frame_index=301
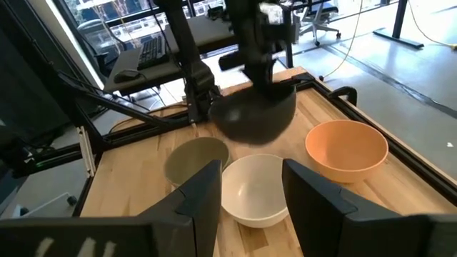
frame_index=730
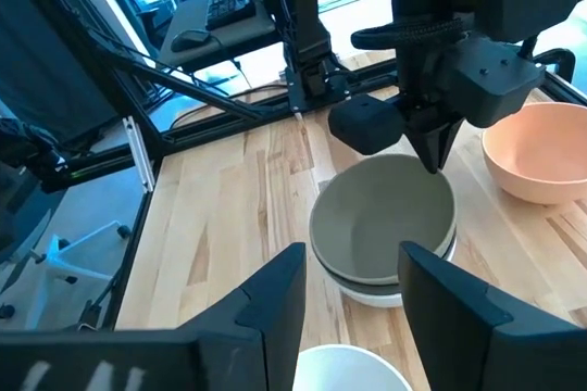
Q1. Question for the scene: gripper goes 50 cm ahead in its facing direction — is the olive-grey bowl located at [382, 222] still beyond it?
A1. no

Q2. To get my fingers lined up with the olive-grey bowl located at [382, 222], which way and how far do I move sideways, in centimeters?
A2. 5.2 right

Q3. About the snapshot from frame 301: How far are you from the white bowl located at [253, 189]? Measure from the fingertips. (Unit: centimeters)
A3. 39.2

